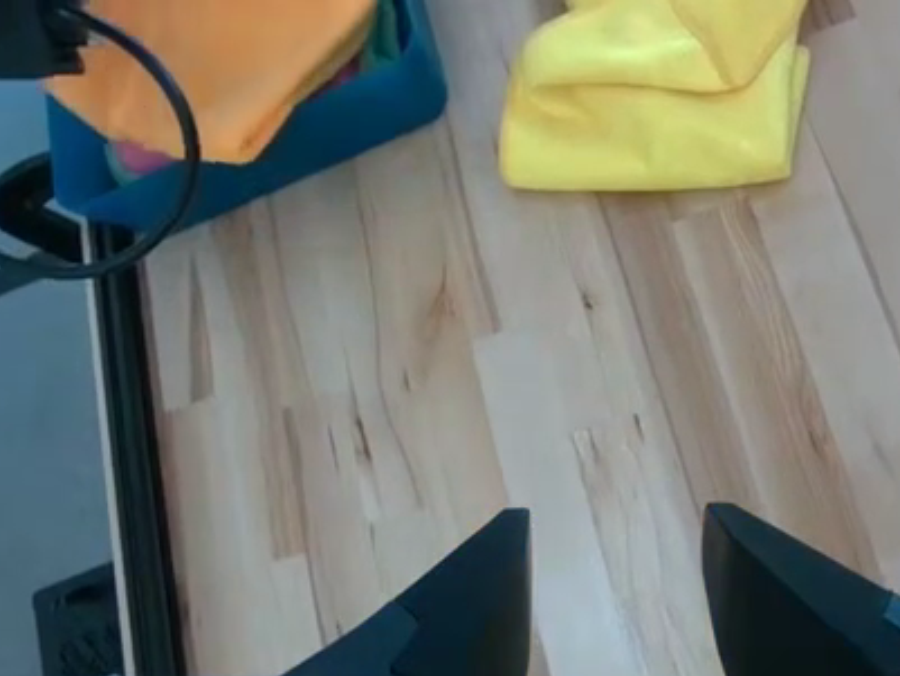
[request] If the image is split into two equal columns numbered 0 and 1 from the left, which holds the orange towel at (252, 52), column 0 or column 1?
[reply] column 0
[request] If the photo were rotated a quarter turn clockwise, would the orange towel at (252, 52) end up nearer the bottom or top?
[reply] top
